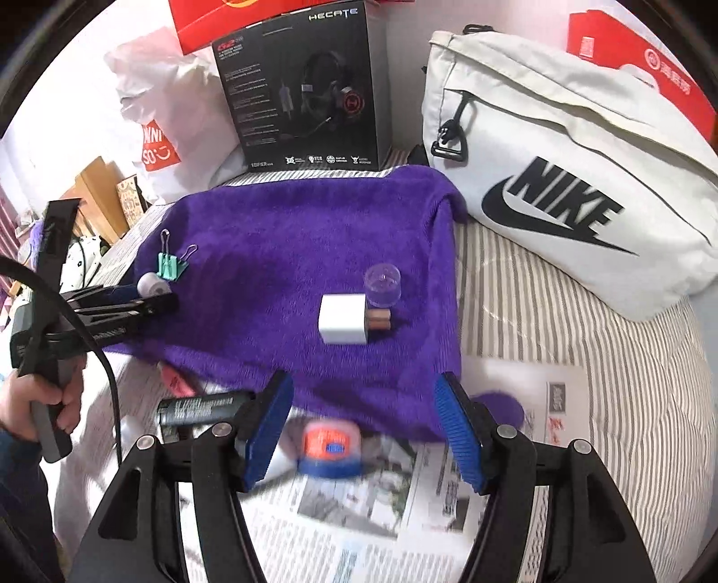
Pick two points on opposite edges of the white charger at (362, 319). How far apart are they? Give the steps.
Real size ≈ 4.5 cm
Edges: (318, 319), (390, 319)
Size in the image = 390 − 318 = 72 px
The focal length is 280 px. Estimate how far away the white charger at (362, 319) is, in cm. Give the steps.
Distance = focal length × real size ÷ size in the image = 280 × 4.5 ÷ 72 = 17.5 cm
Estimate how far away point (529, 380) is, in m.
0.154
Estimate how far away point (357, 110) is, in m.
0.268
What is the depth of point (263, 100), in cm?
27.0
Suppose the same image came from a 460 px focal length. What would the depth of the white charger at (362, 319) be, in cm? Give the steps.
Distance = focal length × real size ÷ size in the image = 460 × 4.5 ÷ 72 = 28.8 cm
